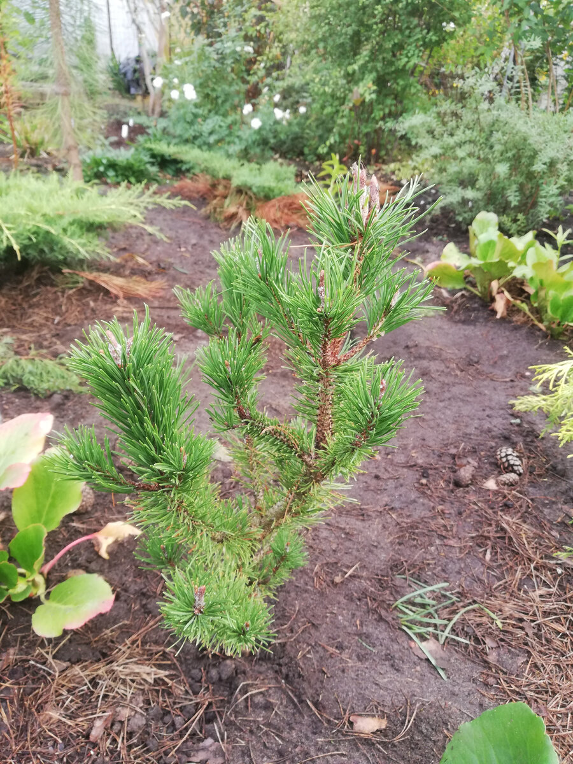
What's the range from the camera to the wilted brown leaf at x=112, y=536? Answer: Roughly 616 millimeters from the viewpoint.
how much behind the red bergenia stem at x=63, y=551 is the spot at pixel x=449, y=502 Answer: Roughly 148 millimeters.
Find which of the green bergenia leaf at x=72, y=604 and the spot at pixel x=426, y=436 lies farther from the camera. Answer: the spot at pixel x=426, y=436
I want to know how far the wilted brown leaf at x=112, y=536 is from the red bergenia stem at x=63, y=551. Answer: Approximately 49 millimeters.
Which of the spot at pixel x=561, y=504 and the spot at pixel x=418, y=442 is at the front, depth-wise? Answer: The spot at pixel x=561, y=504, it seems.
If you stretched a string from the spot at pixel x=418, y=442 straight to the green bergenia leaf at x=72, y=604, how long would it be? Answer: 507 millimeters
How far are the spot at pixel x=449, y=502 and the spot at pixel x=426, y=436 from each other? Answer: It comes to 136 millimeters.
